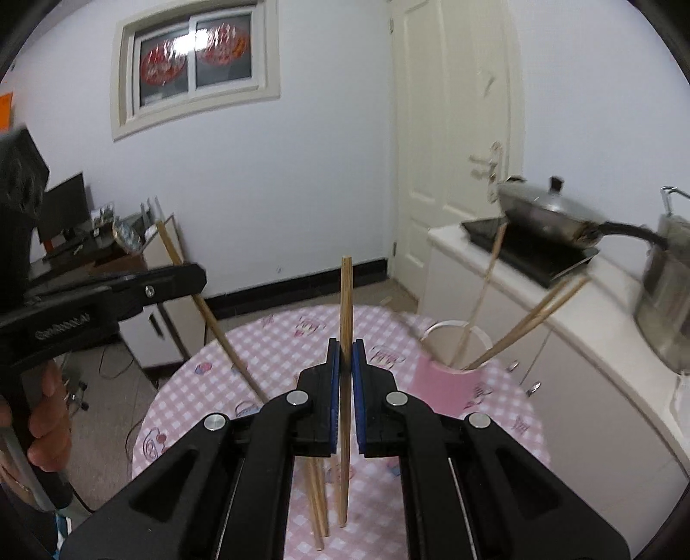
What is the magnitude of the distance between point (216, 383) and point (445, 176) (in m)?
1.270

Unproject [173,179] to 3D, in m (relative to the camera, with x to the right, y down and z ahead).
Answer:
(-0.984, -0.584, 1.230)

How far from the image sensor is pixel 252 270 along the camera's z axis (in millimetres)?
1676

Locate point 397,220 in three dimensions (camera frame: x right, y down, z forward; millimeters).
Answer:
(360, -404, 1735)

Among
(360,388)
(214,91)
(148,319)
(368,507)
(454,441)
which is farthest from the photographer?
(214,91)

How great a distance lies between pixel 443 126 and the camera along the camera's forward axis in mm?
1071

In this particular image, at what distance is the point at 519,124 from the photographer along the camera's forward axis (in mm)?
677

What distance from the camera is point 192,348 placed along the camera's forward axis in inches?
47.12

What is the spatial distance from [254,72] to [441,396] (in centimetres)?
174.1

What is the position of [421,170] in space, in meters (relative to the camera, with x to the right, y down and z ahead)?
(0.430, -0.609, 1.343)

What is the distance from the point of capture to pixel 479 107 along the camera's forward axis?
0.824 m

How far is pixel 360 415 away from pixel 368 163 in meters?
1.712

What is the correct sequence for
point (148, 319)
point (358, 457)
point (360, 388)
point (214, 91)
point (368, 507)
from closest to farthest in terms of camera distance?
point (360, 388) < point (368, 507) < point (358, 457) < point (148, 319) < point (214, 91)

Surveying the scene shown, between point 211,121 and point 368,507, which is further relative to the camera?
point 211,121

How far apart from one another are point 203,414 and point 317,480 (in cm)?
18.7

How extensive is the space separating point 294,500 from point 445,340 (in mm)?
259

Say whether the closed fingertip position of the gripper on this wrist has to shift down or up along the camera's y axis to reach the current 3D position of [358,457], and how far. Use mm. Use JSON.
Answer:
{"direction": "down", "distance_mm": 168}

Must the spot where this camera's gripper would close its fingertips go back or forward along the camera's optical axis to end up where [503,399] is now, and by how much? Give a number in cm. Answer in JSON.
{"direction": "forward", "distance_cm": 17.3}

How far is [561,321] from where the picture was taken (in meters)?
0.332

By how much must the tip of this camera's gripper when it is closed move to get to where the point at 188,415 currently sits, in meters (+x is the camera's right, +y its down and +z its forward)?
(-0.224, 0.157, 0.170)

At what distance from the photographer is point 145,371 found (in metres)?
1.053

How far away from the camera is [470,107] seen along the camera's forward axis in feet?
2.847

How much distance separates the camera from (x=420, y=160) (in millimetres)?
1322

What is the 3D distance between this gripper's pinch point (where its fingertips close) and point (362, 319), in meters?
0.355

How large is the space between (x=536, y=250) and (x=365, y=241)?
1.432 meters

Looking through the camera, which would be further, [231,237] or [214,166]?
[231,237]
